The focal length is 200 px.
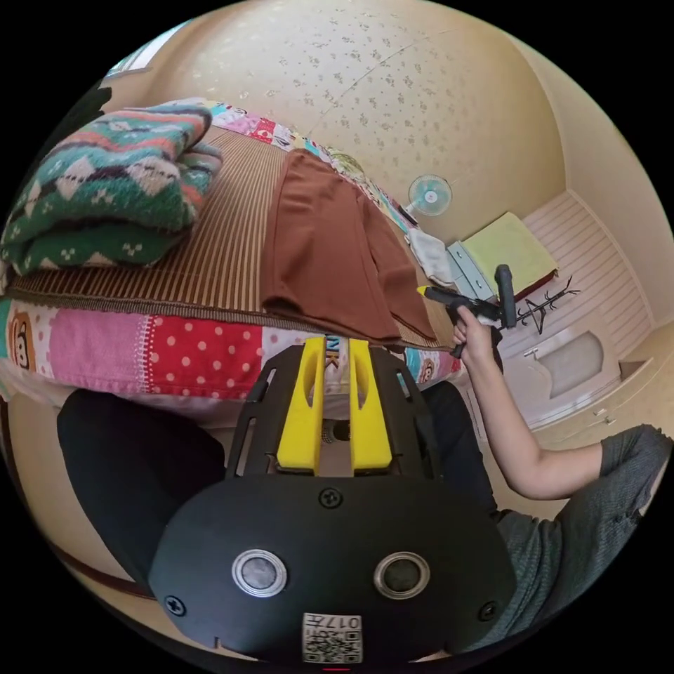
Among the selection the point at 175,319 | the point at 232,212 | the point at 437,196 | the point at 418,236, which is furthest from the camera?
the point at 437,196

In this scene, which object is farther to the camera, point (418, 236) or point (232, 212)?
point (418, 236)

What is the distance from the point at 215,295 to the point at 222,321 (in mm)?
35

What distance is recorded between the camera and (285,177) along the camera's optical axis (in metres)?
0.463

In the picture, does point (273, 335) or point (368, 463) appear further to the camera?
point (273, 335)

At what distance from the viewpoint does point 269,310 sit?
24.3 cm

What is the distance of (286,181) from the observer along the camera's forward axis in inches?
18.20

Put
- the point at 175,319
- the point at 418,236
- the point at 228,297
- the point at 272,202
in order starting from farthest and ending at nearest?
the point at 418,236, the point at 272,202, the point at 228,297, the point at 175,319

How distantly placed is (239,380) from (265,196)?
16.43 inches

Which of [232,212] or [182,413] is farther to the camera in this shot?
[232,212]

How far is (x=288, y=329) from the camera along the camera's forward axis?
0.257 m

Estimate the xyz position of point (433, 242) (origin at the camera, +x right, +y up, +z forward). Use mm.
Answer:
(583, 634, 1067)

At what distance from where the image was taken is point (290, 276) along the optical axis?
294mm

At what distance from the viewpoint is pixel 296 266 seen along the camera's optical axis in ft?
1.034

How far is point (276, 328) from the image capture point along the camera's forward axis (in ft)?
0.808

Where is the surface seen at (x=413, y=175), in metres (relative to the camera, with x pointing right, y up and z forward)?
(0.736, 1.688, 1.471)

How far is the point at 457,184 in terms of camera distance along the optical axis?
5.127 ft

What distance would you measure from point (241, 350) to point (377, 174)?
6.871 feet

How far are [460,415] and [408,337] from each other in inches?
12.45

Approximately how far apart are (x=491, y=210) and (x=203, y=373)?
3.325 metres

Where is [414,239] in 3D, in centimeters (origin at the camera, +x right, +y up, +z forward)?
(42.7, 60.3, 100.3)

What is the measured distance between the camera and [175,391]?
169 millimetres

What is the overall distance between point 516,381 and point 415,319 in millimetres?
2720
